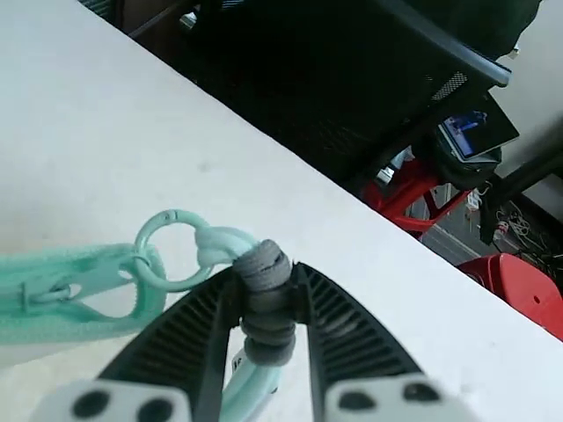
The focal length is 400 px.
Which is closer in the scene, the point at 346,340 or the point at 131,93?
the point at 346,340

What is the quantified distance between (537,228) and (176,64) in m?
2.070

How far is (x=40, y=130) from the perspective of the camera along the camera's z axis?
0.362 meters

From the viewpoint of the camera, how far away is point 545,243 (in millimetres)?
2089

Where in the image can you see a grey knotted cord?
(264, 303)

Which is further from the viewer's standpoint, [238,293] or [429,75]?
[429,75]

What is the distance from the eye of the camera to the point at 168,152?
41.4 centimetres

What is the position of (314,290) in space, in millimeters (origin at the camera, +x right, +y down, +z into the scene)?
(7, 23, 117)

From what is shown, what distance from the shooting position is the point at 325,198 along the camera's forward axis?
0.483m

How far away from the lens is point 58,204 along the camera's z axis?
0.333 m

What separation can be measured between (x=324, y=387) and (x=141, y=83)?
44.5 cm

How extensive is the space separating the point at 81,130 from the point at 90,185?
0.064 m

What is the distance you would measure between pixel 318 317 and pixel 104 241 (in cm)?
28.0

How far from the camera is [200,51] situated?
28.40 inches

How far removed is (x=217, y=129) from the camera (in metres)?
0.463

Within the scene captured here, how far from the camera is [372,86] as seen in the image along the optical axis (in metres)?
0.662

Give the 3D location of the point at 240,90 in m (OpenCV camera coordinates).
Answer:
(-0.096, -0.232, 0.760)

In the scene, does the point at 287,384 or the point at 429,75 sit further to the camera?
the point at 429,75
